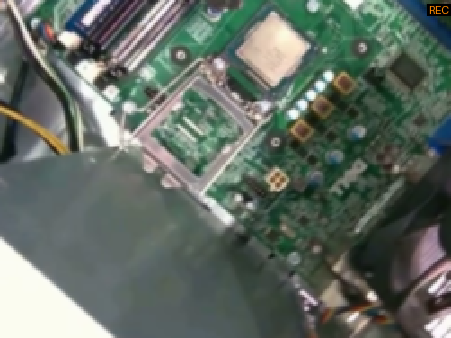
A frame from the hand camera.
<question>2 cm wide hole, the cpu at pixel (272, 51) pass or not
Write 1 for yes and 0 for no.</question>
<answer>0</answer>
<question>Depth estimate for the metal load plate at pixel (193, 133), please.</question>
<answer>22 cm</answer>
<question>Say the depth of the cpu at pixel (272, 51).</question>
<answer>21 cm</answer>
